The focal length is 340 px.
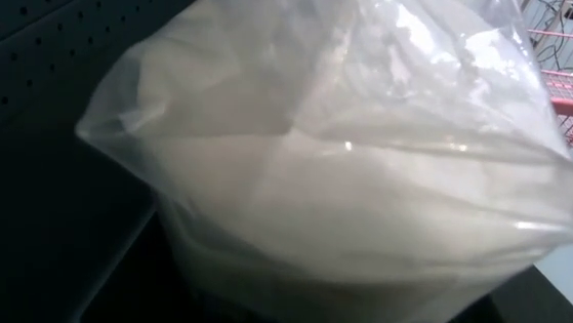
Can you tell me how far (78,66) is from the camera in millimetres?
307

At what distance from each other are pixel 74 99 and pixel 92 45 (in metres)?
0.058

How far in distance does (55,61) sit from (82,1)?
60mm

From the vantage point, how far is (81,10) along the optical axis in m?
0.304

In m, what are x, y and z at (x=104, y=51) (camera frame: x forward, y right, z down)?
(0.328, -0.177, -0.106)

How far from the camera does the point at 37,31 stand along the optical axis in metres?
0.272

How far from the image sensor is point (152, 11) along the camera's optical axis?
0.377 meters

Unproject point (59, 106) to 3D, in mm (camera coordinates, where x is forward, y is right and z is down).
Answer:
(287, -193, -47)

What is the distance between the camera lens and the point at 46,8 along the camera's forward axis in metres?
0.276

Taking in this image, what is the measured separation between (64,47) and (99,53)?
0.110 feet

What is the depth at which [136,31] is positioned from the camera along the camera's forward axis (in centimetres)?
36.1

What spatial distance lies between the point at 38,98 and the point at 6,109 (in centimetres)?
2.5

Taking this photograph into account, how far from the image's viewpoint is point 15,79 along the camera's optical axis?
0.263 metres

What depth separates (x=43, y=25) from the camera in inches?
10.84

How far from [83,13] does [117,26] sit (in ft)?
0.118

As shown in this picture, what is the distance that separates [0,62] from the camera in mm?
252

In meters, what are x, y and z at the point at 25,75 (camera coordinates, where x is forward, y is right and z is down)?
(0.269, -0.208, -0.068)
